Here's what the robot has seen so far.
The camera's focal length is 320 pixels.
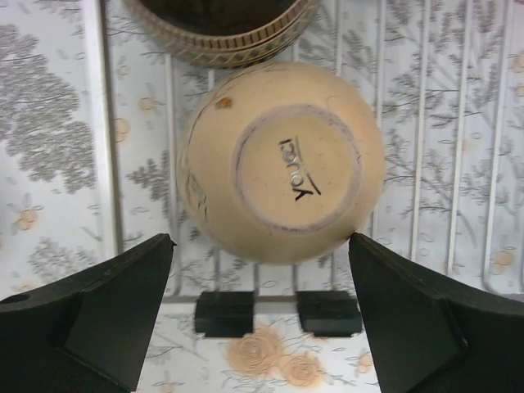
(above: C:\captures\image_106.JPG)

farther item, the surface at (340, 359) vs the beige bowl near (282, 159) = The surface at (340, 359).
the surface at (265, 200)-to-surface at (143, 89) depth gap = 9.7 cm.
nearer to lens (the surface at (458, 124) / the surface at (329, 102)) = The surface at (329, 102).
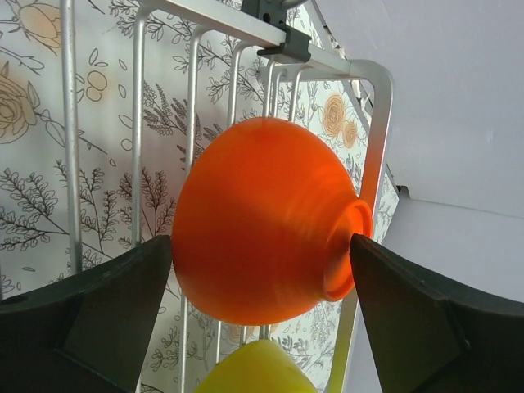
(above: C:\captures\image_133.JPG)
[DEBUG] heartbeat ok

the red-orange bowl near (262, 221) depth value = 12.3 cm.
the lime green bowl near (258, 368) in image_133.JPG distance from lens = 18.4 cm.
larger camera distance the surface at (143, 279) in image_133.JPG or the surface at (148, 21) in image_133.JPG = The surface at (148, 21) in image_133.JPG.
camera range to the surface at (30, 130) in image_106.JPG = 22.3 cm.
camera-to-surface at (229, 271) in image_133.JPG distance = 12.7 cm.
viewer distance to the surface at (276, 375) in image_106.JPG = 25.3 cm.
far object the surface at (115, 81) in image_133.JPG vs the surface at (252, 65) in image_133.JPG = The surface at (252, 65) in image_133.JPG.
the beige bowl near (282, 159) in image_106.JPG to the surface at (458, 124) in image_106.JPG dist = 17.0 cm.
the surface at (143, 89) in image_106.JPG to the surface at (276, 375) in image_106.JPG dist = 23.6 cm.
